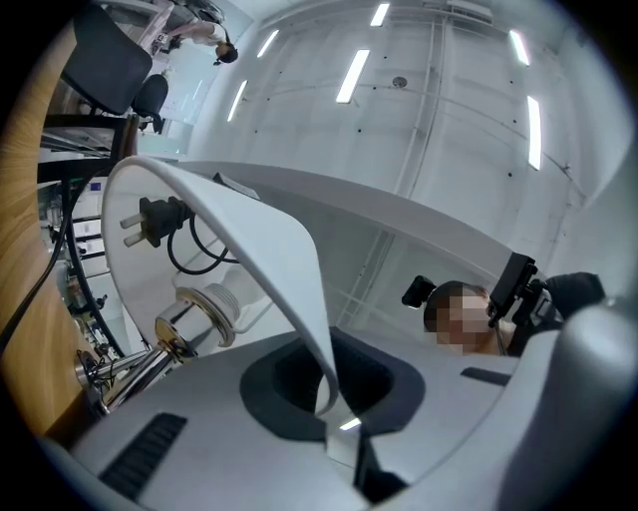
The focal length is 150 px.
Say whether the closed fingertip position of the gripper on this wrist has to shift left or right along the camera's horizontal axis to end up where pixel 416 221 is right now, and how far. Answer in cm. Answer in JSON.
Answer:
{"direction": "right", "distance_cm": 65.2}

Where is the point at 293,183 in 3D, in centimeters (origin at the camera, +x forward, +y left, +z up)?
(132.7, 25.2, 67.4)

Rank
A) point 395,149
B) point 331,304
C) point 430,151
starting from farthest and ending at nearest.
point 331,304 > point 395,149 > point 430,151

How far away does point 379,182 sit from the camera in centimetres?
221.3

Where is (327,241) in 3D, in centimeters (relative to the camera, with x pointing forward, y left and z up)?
(268.9, -12.6, 24.9)

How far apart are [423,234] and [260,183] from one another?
1.630 metres

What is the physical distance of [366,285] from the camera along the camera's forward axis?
7.802 ft

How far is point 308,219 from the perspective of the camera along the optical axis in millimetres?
2827

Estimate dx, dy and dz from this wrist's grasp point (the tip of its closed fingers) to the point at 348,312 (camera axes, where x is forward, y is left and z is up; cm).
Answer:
(249.2, -49.6, -99.6)

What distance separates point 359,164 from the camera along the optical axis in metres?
2.349

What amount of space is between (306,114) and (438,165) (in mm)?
2872

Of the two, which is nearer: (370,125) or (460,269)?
(460,269)

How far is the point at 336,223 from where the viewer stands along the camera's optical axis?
256.2 centimetres

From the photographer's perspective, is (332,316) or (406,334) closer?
(406,334)

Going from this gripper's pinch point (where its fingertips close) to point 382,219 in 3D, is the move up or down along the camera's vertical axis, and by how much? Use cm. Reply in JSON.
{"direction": "up", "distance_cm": 31.5}

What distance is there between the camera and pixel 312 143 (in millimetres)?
2695

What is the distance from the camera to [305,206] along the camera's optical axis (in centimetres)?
282.6

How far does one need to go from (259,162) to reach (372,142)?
276.1 centimetres

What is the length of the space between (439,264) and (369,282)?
1.114m

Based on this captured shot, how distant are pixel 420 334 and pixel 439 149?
2965 mm

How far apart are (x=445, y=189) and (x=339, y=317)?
9.113 ft

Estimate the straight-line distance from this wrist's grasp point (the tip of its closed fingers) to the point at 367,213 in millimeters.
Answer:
1095

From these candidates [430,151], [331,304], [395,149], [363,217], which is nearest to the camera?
[363,217]

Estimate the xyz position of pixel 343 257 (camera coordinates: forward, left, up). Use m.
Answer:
(2.564, -0.394, -0.053)

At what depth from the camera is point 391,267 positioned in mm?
2204

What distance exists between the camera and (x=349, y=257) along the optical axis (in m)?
2.511

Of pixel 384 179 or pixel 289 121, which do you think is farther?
pixel 289 121
